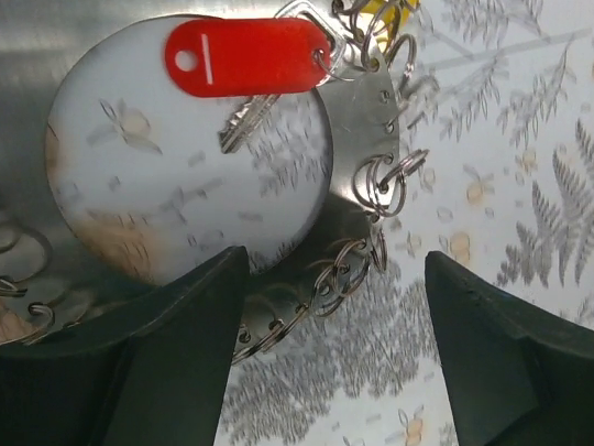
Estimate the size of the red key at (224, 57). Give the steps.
Real span ≈ 5.0 cm
Edge pixels: (165, 58), (329, 56)
Apparent span = √((329 - 165)² + (58 - 56)²) = 164 px
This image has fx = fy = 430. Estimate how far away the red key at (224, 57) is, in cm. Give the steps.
Depth = focal length · real span / apparent span = 430 · 5.0 / 164 = 13.1 cm
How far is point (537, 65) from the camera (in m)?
0.19
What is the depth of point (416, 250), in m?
0.18
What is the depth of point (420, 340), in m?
0.20
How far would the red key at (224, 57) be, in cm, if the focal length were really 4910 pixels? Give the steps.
Depth = focal length · real span / apparent span = 4910 · 5.0 / 164 = 149.7 cm
